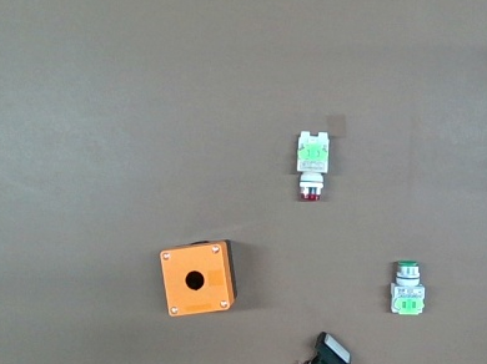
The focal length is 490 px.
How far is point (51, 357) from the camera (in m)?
0.622
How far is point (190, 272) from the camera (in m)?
0.556
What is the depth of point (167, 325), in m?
0.619
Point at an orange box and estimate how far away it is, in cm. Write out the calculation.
Location: (196, 269)
Edge pixels: (194, 244), (203, 312)
Apparent span = √((203 - 194)² + (312 - 244)²) = 69 px
True span ≈ 7.9 cm
Distance = focal length · true span / apparent span = 490 · 7.9 / 69 = 56.1 cm
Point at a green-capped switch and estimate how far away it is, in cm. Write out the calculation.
Location: (407, 288)
Edge pixels: (408, 261), (408, 314)
Apparent span = 314 - 261 = 53 px
True span ≈ 6.5 cm
Distance = focal length · true span / apparent span = 490 · 6.5 / 53 = 60.1 cm
